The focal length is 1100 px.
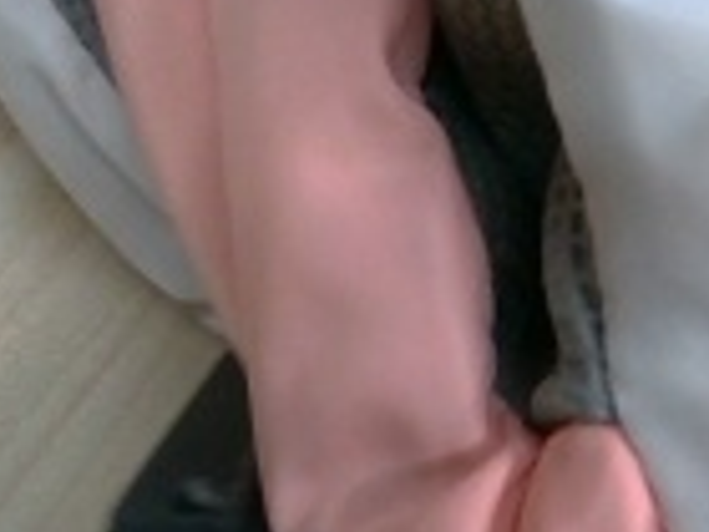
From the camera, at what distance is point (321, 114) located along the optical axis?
69mm

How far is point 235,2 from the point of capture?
73mm

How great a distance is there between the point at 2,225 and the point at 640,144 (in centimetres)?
7.0

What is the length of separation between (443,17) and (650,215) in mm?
19

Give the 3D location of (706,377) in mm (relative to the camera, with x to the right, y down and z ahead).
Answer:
(20, 6, 60)

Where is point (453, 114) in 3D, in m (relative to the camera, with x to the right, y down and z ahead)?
(0.007, -0.010, 0.071)

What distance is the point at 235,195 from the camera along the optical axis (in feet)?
0.242

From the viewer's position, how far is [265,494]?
0.071 m

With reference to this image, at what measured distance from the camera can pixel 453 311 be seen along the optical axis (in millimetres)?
66

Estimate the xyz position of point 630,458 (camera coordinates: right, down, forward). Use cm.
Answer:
(1.6, 1.1, 6.1)

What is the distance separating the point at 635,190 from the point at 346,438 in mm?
23

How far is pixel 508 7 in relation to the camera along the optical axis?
65 millimetres

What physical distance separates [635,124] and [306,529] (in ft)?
0.104

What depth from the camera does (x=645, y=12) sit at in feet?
0.183

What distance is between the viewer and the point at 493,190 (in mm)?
71

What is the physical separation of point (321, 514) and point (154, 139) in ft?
0.105

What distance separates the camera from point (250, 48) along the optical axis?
0.237 ft
